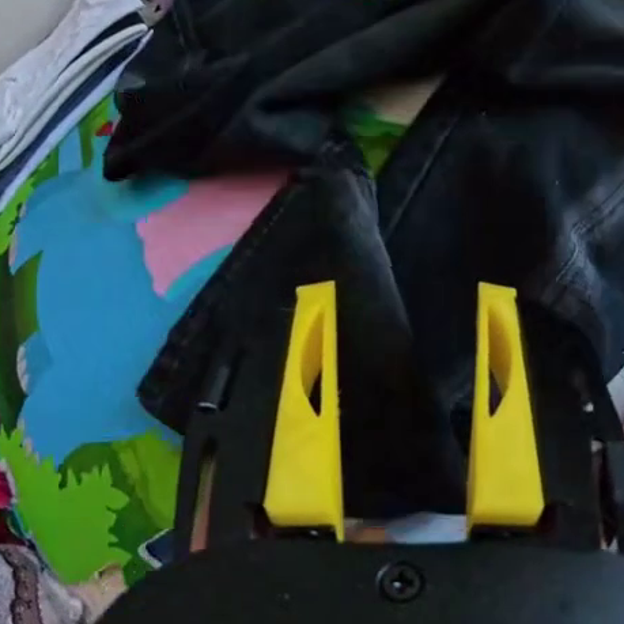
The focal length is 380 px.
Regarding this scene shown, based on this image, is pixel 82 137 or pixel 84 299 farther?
pixel 82 137

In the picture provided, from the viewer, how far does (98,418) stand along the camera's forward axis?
13.08 inches

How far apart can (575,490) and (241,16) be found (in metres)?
0.486

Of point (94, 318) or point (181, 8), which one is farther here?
point (181, 8)

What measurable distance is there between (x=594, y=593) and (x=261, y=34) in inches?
18.74

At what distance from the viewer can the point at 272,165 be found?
0.330m

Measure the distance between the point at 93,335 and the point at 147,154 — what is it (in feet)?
0.595

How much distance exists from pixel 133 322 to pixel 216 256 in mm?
102

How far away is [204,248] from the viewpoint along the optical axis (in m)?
0.336

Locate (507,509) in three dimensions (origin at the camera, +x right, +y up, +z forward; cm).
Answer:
(3.3, -3.6, 5.7)

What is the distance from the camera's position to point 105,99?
50.8 cm

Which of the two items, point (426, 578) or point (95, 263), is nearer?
point (426, 578)

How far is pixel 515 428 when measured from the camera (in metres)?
0.069

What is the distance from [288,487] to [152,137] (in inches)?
14.45

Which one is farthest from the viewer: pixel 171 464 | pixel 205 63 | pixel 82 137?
pixel 82 137

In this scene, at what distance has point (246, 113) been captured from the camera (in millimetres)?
307

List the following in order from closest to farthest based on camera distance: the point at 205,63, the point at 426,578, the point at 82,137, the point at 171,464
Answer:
the point at 426,578, the point at 171,464, the point at 205,63, the point at 82,137

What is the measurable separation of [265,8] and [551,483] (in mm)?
478

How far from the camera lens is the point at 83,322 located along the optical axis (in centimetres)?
37.0

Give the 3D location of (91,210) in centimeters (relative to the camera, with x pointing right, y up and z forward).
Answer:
(-26.9, 11.3, 42.2)

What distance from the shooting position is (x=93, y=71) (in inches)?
18.22

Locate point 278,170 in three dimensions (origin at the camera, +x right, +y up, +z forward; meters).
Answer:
(-0.034, 0.124, 0.330)

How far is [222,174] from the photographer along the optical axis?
0.356 metres
